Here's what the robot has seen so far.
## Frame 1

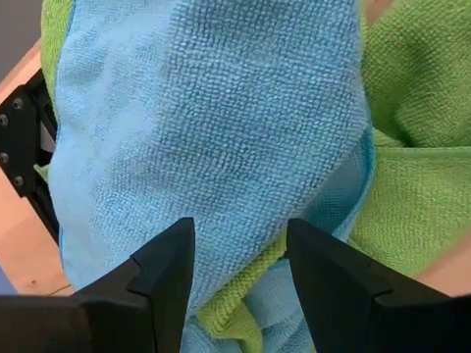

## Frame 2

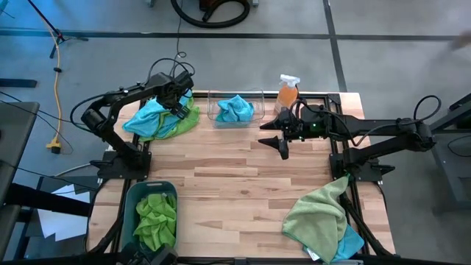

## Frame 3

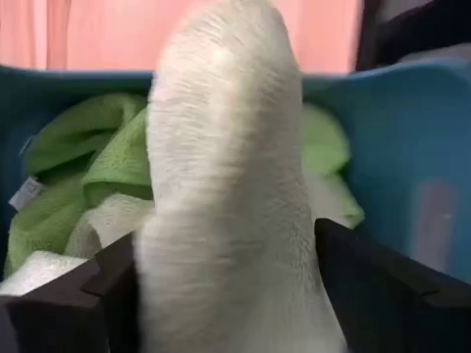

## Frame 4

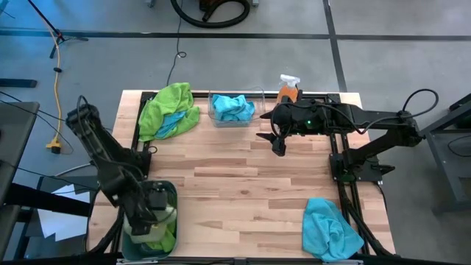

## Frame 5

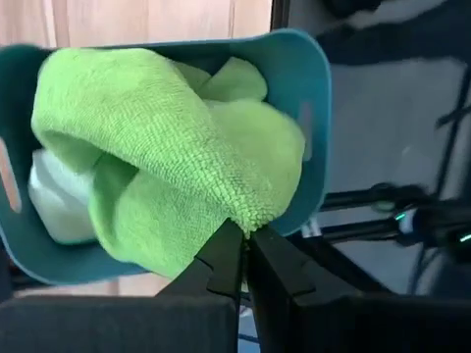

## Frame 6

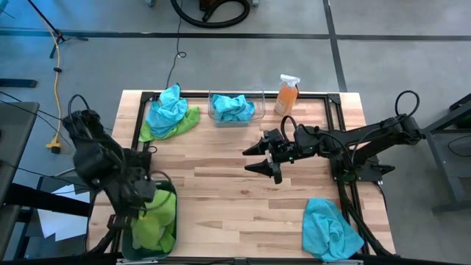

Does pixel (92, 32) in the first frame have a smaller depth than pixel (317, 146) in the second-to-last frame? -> yes
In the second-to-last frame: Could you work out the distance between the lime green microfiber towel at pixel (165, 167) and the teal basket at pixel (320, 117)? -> 0.216 m
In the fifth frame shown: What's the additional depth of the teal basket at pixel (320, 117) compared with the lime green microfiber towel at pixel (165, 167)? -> 0.183 m
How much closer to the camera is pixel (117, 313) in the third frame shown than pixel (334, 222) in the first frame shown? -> 0.082 m
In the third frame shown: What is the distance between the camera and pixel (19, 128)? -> 0.176 m
